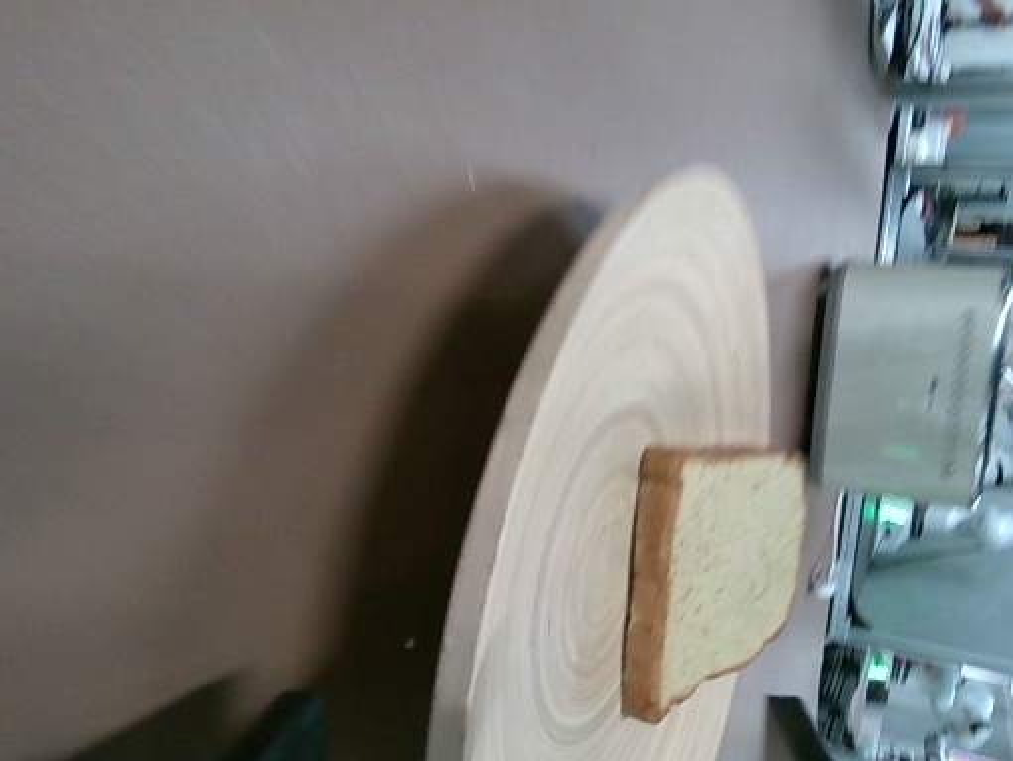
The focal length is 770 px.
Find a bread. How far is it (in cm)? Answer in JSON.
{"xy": [718, 533], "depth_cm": 31.3}
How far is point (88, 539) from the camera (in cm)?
11.6
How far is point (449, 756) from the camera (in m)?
0.148
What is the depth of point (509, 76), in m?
0.209
